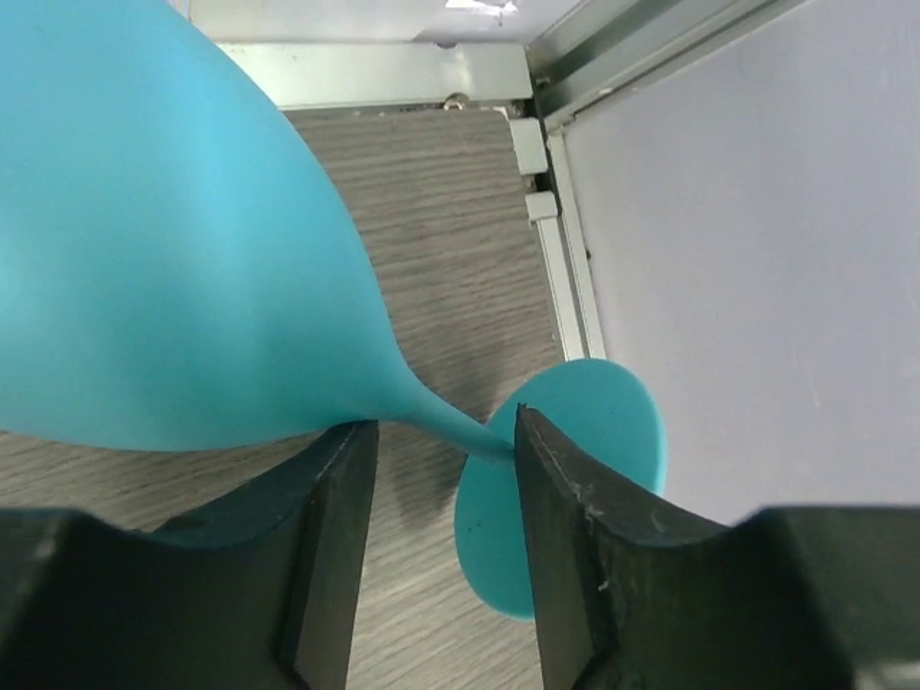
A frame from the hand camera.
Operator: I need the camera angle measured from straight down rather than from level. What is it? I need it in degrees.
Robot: 29
